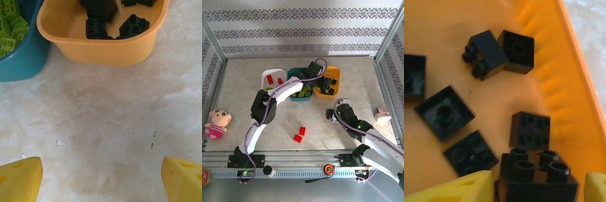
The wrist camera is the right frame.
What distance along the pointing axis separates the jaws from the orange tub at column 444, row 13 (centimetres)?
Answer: 14.9
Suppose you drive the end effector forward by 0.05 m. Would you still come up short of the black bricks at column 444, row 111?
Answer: yes
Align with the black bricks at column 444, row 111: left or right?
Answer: left
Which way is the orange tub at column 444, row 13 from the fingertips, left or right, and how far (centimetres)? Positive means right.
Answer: -8.7
